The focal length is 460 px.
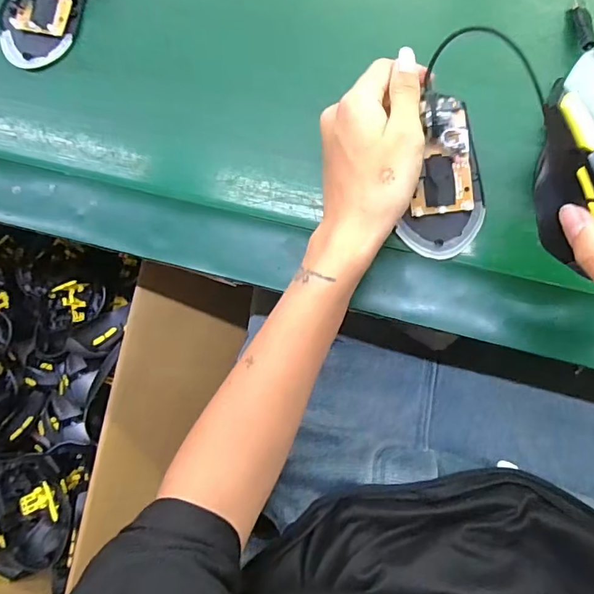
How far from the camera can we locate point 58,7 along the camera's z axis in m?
0.399

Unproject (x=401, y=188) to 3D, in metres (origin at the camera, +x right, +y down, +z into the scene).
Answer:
(0.067, -0.068, 0.275)

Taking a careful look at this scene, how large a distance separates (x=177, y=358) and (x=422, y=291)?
0.313 metres

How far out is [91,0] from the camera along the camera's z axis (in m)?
0.401

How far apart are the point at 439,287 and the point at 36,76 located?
14.88 inches

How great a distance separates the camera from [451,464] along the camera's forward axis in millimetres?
384

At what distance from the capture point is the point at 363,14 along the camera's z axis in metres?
0.357

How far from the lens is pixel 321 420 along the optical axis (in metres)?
0.409

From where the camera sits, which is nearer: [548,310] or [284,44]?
[548,310]

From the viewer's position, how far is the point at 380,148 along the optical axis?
0.269 meters

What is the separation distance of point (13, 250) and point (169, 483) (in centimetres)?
56.5

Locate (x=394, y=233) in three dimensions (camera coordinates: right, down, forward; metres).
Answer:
(0.075, -0.048, 0.333)

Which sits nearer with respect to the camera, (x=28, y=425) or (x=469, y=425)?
(x=469, y=425)

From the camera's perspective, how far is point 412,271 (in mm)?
330

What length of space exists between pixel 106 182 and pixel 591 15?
39.7cm

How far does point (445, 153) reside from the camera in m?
0.310

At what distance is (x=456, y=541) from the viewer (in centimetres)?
30.6

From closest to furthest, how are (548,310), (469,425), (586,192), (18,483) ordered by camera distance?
1. (586,192)
2. (548,310)
3. (469,425)
4. (18,483)

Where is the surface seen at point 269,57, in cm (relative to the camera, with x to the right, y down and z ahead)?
(-1.9, -20.0, 37.6)

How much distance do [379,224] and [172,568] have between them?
0.745ft

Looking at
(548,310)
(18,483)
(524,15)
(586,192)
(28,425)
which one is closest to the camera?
(586,192)

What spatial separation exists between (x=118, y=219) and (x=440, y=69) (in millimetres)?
279

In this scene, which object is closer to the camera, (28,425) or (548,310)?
(548,310)
